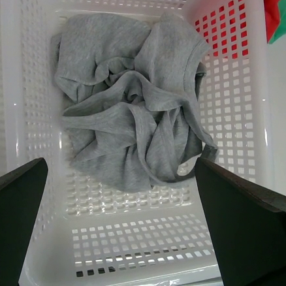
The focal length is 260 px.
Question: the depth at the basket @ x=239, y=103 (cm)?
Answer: Maybe 29.7 cm.

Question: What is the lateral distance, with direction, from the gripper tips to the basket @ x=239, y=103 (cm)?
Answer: Around 13.7 cm right.

